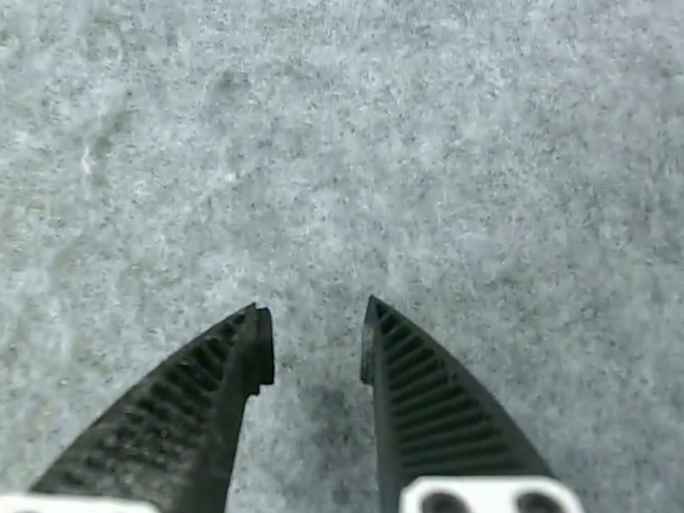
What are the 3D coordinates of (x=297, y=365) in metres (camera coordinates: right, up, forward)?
(-0.011, -0.027, 0.145)

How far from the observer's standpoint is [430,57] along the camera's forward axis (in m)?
0.165

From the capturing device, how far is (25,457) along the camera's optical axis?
0.458ft

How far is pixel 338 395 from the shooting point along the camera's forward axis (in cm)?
14.3

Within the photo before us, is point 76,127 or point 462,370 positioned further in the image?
point 76,127

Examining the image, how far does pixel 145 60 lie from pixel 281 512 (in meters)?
0.129

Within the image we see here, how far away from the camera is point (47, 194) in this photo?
6.13 inches

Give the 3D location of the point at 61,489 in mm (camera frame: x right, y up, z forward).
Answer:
(-39, -33, 79)

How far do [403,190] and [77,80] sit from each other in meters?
0.100

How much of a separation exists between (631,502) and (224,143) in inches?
5.30

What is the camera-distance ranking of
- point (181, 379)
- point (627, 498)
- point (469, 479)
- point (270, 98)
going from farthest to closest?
point (270, 98)
point (627, 498)
point (181, 379)
point (469, 479)

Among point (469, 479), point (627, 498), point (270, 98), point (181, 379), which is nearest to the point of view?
point (469, 479)

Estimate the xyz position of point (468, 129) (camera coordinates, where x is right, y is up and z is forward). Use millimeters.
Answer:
(34, 35, 160)

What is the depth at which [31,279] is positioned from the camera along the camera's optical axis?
5.91 inches

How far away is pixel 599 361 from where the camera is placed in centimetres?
14.5

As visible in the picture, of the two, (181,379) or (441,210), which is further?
(441,210)

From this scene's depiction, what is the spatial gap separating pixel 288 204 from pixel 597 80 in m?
0.092

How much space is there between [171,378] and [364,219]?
0.070m

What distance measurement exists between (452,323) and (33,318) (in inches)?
4.28

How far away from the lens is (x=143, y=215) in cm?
15.4

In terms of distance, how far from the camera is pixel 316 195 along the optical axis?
15.5cm

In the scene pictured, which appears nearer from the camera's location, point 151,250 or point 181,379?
point 181,379

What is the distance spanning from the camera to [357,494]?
0.138 m
